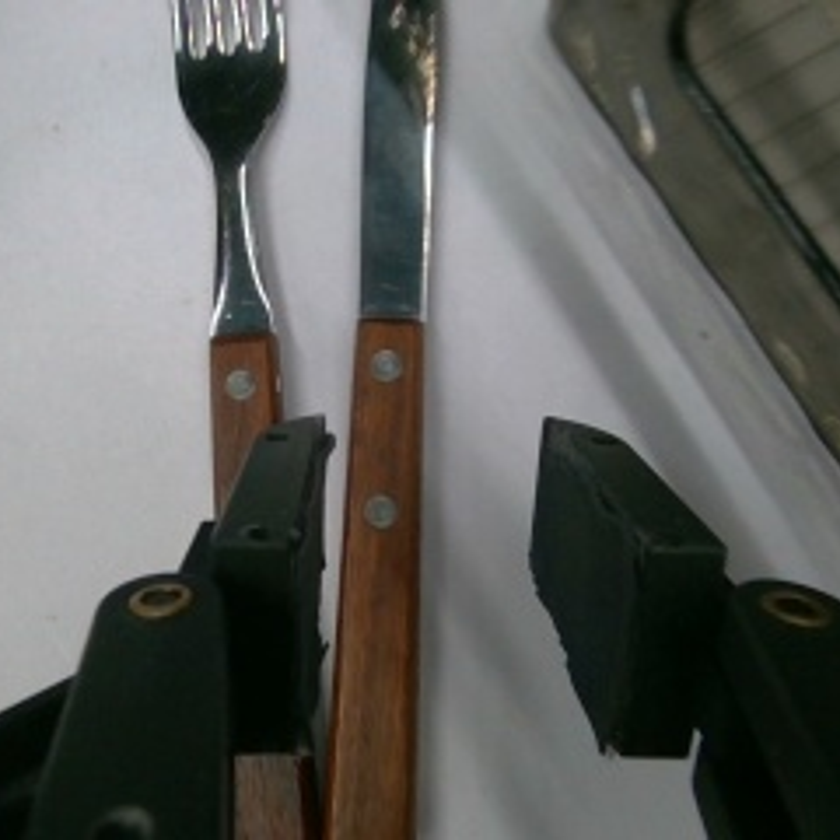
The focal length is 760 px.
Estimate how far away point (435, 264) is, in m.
0.154
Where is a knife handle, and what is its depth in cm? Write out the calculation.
Position in the image: (376, 691)
Edge pixels: (342, 580), (419, 582)
Span in the image = sqrt((419 - 342)**2 + (582 - 580)**2) = 77 px
Actual span ~ 1.4 cm
Depth = focal length * actual span / span in the image = 760 * 1.4 / 77 = 13.8 cm
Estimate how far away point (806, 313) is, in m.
0.125
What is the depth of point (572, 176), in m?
0.154
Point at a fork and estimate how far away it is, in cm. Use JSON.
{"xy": [229, 78], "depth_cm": 16.3}
